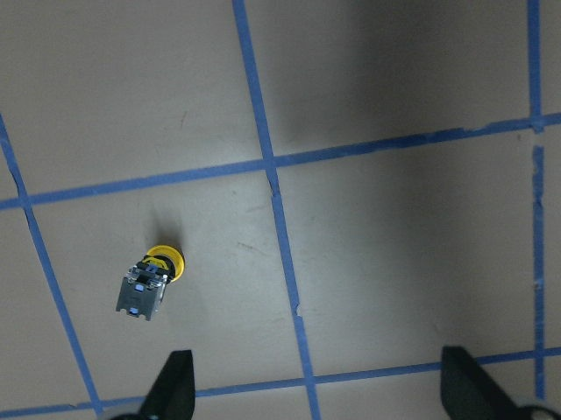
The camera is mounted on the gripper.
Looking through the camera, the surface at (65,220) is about 40 centimeters away.
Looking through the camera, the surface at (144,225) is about 40 centimeters away.
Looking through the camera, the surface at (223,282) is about 42 centimeters away.
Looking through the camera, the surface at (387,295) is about 41 centimeters away.
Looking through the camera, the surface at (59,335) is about 44 centimeters away.
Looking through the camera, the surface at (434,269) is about 40 centimeters away.
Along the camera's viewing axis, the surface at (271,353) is 44 centimeters out.
